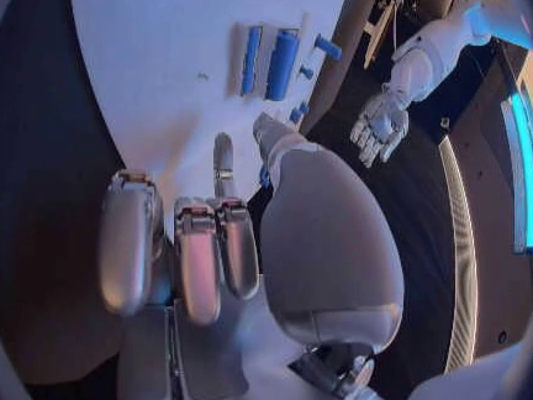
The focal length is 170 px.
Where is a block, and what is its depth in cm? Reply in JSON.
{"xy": [283, 64], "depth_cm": 15.8}
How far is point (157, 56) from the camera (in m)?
0.084
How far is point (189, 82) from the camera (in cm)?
11.7
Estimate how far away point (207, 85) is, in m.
0.134
